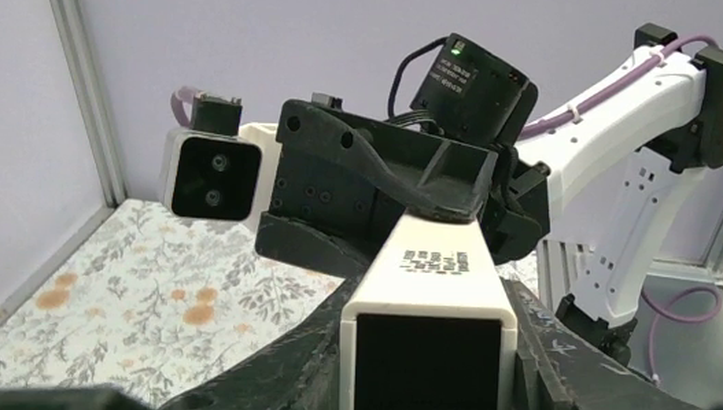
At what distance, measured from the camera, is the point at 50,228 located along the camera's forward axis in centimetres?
96.0

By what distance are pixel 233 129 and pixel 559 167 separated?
0.222 m

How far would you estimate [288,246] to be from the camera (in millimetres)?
278

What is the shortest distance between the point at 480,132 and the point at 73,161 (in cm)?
83.8

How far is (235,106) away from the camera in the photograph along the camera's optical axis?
309 mm

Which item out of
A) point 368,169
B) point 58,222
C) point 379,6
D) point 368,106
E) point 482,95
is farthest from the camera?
point 58,222

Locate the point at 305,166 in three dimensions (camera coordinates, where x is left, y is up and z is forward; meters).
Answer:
(0.025, 0.018, 0.284)

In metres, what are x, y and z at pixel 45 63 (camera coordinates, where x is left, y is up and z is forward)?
(0.443, 0.200, 0.911)

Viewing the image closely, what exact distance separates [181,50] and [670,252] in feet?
2.763

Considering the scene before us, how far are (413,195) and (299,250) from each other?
84mm

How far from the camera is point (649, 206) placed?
1.758 ft

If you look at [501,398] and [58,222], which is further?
[58,222]

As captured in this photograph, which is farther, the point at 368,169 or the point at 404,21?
the point at 404,21

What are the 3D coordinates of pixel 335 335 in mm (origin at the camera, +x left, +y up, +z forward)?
(4, -23, 103)

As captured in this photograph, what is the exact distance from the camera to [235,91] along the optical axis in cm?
95.2

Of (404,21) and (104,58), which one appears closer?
(404,21)

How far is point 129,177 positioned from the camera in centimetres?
108.8

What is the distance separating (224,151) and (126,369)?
0.553 metres

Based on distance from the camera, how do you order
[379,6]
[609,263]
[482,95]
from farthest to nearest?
[379,6] → [609,263] → [482,95]

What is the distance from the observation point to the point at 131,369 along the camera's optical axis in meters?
0.761

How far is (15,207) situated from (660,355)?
3.005 feet

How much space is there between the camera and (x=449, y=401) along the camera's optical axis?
0.096 m

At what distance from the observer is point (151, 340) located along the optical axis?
0.801 m
